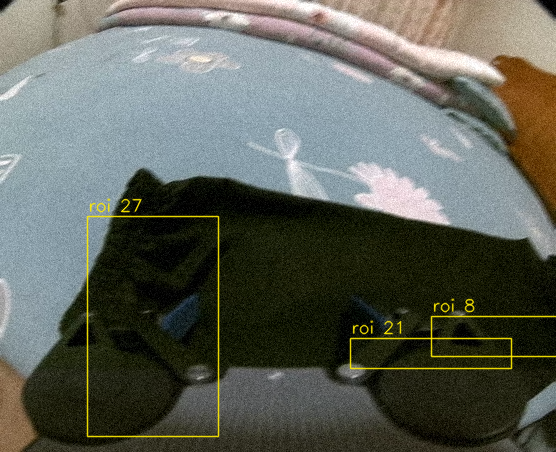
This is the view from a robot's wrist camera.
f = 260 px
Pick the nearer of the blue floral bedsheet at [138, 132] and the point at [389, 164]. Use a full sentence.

The blue floral bedsheet at [138, 132] and the point at [389, 164] differ in depth, and the closer of them is the blue floral bedsheet at [138, 132].

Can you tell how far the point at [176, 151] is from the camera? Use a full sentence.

The camera is separated from the point at [176, 151] by 225 millimetres.

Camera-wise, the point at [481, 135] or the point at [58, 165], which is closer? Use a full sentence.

Of the point at [481, 135] and the point at [58, 165], the lower depth value goes to the point at [58, 165].

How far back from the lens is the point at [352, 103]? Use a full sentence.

Seen from the camera, the point at [352, 103] lies at a depth of 440 millimetres.

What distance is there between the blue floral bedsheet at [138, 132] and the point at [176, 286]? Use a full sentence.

The point at [176, 286] lies at a distance from the blue floral bedsheet at [138, 132] of about 193 millimetres.

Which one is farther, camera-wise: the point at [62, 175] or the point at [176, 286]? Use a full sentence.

Comparing how far the point at [62, 175] and the point at [176, 286] are from the camera, the farther is the point at [62, 175].

